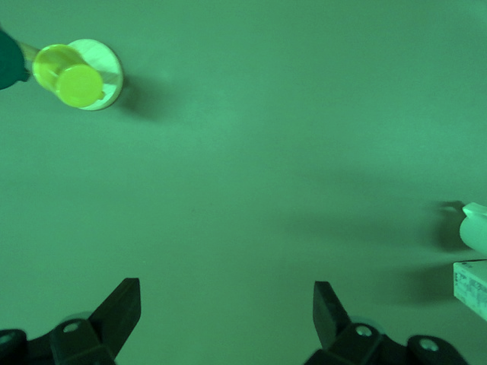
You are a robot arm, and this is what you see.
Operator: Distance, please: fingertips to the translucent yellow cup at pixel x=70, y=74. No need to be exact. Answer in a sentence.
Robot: The Euclidean distance from the gripper fingertips to the translucent yellow cup at pixel x=70, y=74 is 40 centimeters.
